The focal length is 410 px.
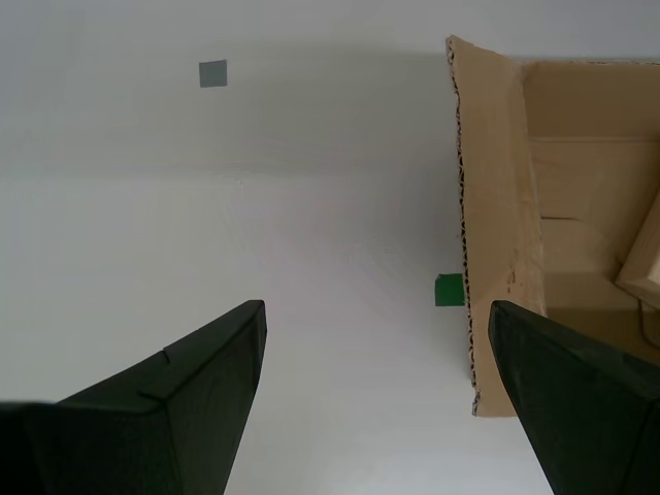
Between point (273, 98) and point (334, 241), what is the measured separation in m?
0.135

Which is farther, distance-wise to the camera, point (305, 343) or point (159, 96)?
point (159, 96)

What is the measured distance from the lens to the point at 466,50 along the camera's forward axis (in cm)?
17.5

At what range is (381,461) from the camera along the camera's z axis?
0.304 meters

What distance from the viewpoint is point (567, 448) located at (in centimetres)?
7.4

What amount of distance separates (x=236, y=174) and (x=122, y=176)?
0.097 metres

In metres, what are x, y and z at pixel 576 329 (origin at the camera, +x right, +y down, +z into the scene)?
(0.182, 0.059, 0.307)

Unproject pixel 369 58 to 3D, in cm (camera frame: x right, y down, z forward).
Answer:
(2.7, -16.8, 34.8)

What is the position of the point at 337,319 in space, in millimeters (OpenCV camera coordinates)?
(-1, 53, 319)

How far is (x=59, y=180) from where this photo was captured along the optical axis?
1.108ft

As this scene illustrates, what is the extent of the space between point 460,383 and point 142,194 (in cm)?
29.8

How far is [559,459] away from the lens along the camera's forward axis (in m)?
0.076

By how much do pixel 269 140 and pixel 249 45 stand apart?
91 mm

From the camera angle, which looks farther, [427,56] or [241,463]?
[427,56]

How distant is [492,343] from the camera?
0.104 meters

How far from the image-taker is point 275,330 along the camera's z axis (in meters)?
0.319

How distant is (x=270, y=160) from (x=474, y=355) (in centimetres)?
24.3

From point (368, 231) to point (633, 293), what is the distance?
0.680 ft

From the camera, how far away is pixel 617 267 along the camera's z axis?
1.023 ft

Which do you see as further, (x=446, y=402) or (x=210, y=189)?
(x=210, y=189)

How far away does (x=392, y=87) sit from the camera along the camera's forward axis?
1.127ft
